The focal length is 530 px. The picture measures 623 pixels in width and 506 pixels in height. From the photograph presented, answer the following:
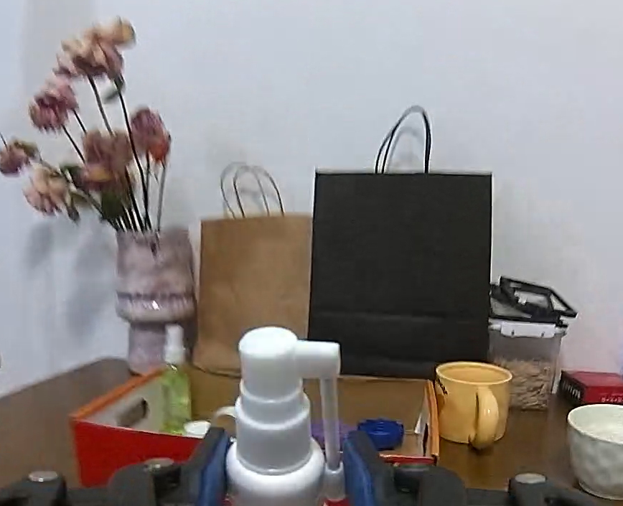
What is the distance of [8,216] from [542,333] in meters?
1.085

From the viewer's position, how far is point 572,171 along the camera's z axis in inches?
30.00

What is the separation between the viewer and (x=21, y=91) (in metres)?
1.047

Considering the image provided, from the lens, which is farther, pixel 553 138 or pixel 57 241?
pixel 57 241

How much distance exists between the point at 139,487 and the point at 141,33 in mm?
1040

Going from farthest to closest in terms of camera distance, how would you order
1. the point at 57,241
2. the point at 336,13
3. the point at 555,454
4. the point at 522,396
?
1. the point at 57,241
2. the point at 336,13
3. the point at 522,396
4. the point at 555,454

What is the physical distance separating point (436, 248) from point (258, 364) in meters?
0.634

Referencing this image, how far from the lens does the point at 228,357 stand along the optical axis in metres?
0.845

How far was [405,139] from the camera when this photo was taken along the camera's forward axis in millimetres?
831

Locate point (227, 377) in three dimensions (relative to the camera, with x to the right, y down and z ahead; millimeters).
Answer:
(-105, 155, 655)

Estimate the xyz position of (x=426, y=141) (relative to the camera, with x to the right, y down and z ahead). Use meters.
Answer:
(0.179, -0.175, 0.812)

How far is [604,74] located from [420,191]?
1.261 feet

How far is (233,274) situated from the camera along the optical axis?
858 mm

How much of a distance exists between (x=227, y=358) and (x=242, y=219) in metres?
0.225

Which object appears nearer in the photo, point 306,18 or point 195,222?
point 306,18

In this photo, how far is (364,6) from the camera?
0.838 metres

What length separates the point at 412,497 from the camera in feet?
0.316

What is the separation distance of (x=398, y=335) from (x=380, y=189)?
0.672ft

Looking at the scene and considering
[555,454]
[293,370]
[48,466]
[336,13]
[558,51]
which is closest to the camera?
[293,370]

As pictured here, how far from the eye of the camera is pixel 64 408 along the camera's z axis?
0.666m

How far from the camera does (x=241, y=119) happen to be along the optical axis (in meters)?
0.906

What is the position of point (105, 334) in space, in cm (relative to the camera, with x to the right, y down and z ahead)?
(-41.3, 15.8, 100.7)

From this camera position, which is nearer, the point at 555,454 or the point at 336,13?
the point at 555,454
